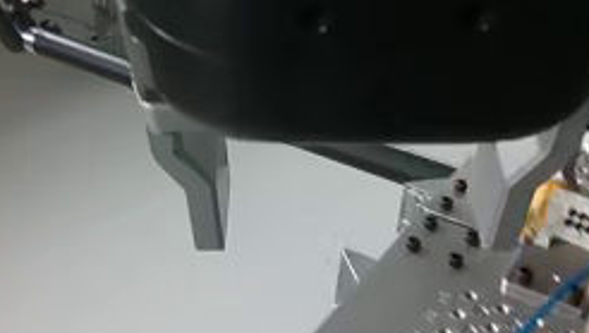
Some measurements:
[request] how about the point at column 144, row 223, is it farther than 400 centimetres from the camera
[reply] nope
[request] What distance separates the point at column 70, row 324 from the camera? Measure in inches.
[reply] 55.4
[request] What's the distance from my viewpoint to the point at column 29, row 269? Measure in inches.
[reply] 60.5
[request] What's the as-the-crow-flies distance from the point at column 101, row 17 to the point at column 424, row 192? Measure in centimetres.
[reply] 183.9
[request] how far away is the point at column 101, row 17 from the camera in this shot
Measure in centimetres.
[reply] 221.2
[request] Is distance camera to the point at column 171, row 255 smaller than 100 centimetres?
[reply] nope
